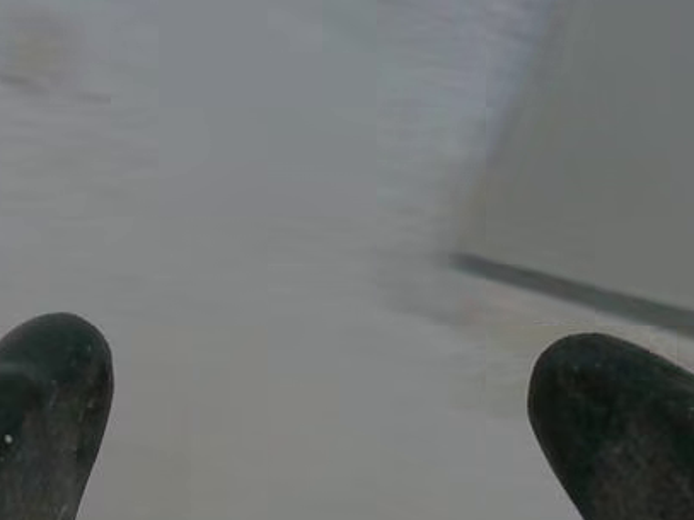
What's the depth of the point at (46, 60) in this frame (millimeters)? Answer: ~206 mm.
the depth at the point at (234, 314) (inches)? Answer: ~9.3 in.
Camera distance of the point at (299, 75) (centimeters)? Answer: ~20.6 cm.
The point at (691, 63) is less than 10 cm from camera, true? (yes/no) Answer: No.
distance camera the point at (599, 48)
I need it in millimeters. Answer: ~201 mm.
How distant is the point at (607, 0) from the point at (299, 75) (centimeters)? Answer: ~8.5 cm.
